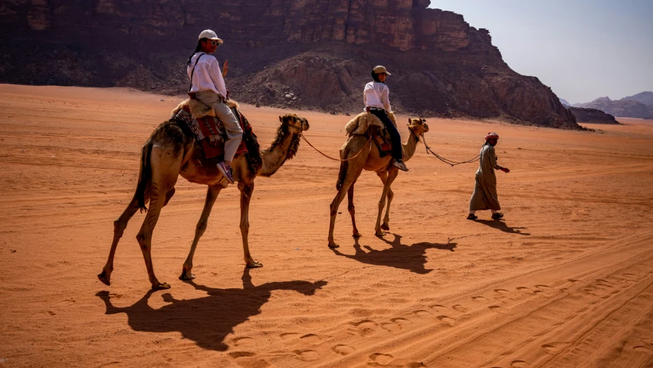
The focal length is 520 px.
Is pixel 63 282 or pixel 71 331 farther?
pixel 63 282

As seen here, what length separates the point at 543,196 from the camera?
17750 millimetres

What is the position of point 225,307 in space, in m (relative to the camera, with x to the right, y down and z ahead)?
(-1.32, 1.62, 6.86)

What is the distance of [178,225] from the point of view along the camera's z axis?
11.2 meters

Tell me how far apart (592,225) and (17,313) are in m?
12.5

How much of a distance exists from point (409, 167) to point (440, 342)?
716 inches

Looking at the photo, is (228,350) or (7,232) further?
(7,232)

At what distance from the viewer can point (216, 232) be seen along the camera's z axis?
1076 centimetres

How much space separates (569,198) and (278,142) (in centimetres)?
1246

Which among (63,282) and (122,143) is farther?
(122,143)

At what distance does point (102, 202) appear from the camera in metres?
12.5

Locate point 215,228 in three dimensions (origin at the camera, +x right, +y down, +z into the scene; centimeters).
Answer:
(-236, 94, 1114)

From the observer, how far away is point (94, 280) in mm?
7453

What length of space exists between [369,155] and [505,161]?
66.6 ft

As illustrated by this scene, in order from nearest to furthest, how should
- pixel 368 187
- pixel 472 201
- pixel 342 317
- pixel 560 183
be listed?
pixel 342 317 < pixel 472 201 < pixel 368 187 < pixel 560 183

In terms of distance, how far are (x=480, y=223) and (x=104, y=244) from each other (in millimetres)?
8756

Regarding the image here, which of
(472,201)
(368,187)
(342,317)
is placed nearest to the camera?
(342,317)

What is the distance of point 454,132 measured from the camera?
57.0 metres

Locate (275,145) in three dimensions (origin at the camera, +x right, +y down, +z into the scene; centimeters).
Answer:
(-88, -67, 905)

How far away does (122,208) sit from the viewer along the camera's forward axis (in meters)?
12.2

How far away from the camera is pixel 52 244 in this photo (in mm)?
8984

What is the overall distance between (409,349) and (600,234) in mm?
8194

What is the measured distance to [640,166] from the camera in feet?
101
